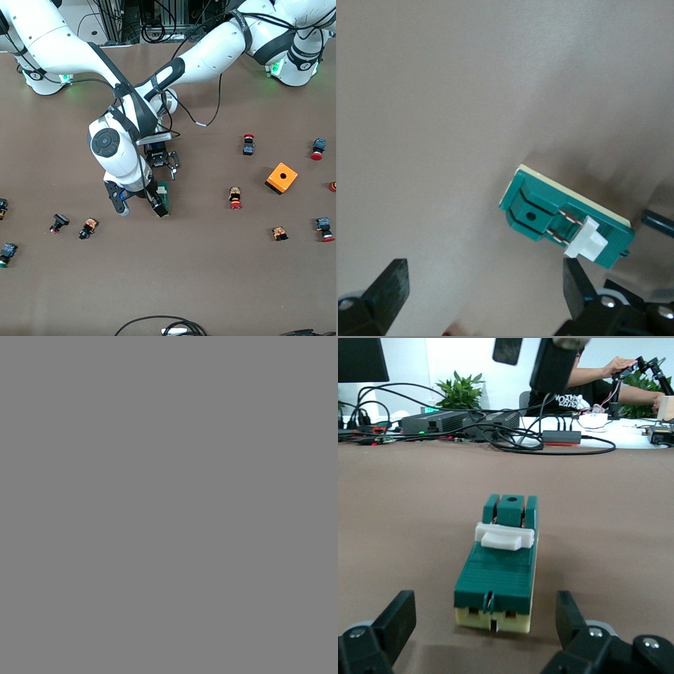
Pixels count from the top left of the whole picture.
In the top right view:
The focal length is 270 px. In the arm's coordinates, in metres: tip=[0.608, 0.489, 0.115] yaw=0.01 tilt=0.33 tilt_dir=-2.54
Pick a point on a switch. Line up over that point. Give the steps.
Switch: pixel (558, 212)
Spot straight below the gripper: (514, 213)
Gap right in the image: about 0.036 m
Gap up in the image: about 0.000 m
Image right, in the arm's axes = (cos(yaw), sin(yaw)) = (cos(0.01), sin(0.01)) = (1.000, 0.010)
Image up, in the arm's axes = (-sin(yaw), cos(yaw)) = (-0.010, 1.000)
Move = gap right * image right + gap up * image up = 0.036 * (1.000, 0.010) + 0.000 * (-0.010, 1.000) = (0.036, 0.000) m
New position = tip + move = (0.608, 0.489) + (0.036, 0.000) = (0.644, 0.489) m
Length of the move = sqrt(0.036^2 + 0.000^2) = 0.036 m
Already lined up (within 0.02 m)? 0.036 >= 0.02, so no
